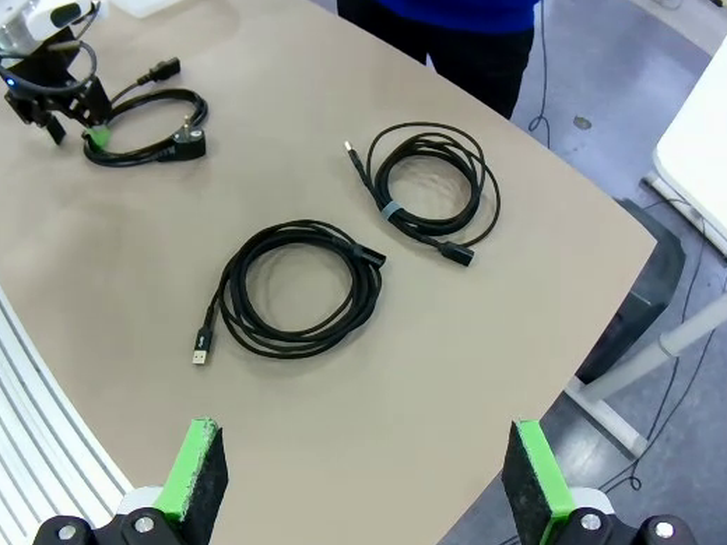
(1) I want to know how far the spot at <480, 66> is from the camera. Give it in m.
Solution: 0.833m
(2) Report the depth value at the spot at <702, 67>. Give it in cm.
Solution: 242.3cm
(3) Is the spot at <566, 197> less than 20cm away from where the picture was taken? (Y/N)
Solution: N
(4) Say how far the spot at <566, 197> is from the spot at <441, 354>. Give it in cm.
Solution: 26.2cm
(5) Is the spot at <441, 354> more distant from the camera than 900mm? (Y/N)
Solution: N
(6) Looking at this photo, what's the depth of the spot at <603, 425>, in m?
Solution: 1.289m
